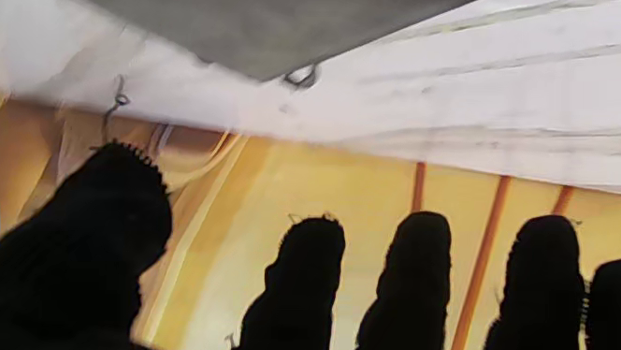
### nearer the camera? the point at (595, 94) or the point at (31, 191)
[A] the point at (31, 191)
[B] the point at (595, 94)
[B]

### What distance is the point at (52, 57) from the camera at?
[A] 337 mm
[B] 1131 mm
[C] 756 mm
[D] 505 mm
[D]

### How long would a straight line from the point at (241, 32) to the point at (52, 57) be?
[A] 429 mm
[B] 269 mm
[B]

### From the camera, how far is the point at (63, 173)?
[A] 397 mm
[B] 1466 mm
[C] 763 mm
[D] 2816 mm
[C]

### Is the point at (515, 66) farther from the camera than the point at (43, 76)?
[A] No
[B] Yes
[A]

